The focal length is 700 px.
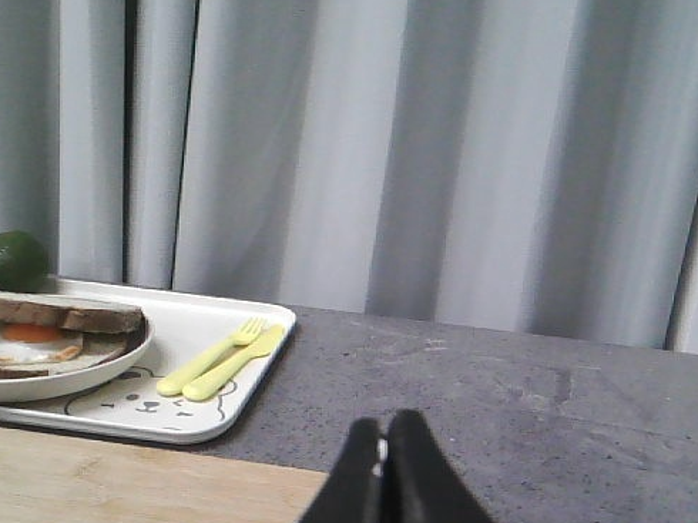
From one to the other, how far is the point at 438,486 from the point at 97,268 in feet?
2.536

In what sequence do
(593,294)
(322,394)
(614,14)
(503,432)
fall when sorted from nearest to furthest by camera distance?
(503,432), (322,394), (614,14), (593,294)

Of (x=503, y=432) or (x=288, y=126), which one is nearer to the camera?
(x=503, y=432)

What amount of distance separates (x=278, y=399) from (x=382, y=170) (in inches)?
11.34

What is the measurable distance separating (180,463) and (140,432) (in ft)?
0.198

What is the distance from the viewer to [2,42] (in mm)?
767

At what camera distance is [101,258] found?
0.800 meters

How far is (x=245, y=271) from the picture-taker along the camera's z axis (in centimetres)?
82.8

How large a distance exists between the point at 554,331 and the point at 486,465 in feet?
1.058

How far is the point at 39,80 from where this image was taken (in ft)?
2.627

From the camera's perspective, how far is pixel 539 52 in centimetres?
70.4

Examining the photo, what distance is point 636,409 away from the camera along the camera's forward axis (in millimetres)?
593

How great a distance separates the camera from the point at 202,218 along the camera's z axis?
2.550ft

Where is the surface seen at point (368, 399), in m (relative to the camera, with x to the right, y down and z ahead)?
(0.016, 0.114, 0.574)

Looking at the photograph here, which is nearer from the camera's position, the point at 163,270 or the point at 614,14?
the point at 614,14

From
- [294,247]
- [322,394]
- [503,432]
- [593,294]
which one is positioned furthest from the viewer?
[294,247]

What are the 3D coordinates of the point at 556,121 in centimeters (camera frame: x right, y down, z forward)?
(21.0, -14.1, 70.8)

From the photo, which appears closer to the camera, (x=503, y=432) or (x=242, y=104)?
(x=503, y=432)

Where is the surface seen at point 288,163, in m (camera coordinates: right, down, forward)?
(-0.068, -0.111, 0.796)

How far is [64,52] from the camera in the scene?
746 millimetres

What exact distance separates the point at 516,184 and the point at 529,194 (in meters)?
0.017

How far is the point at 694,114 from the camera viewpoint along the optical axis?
0.686 metres

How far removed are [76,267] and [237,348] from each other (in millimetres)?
279
